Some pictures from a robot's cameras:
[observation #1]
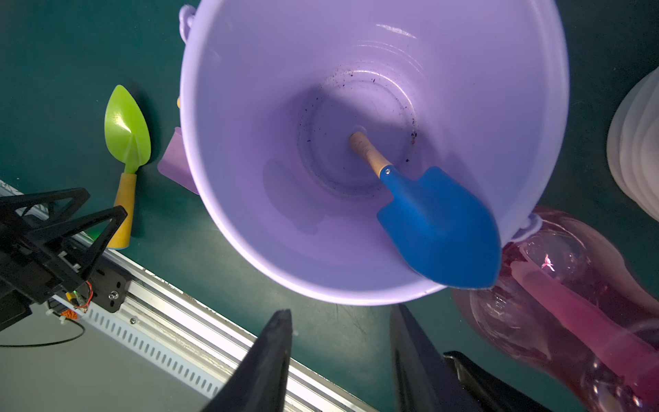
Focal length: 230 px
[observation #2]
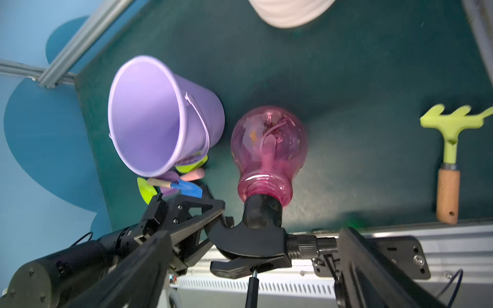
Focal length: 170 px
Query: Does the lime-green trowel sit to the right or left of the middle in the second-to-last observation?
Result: Left
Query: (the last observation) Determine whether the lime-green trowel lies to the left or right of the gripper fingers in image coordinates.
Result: Right
